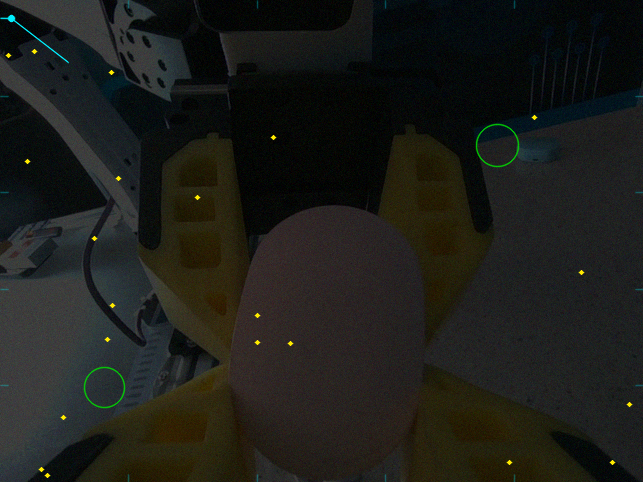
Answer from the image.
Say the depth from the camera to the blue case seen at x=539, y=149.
58.0 centimeters.

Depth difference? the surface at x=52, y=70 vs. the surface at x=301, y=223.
26.8 centimeters.

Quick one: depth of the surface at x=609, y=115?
64.3 centimeters.

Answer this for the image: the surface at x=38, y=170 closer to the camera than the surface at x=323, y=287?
No.

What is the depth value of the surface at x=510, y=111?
72.4 centimeters.

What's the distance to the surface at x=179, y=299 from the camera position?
9.7 centimeters.

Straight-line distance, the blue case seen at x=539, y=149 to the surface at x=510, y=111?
18.1 centimeters.

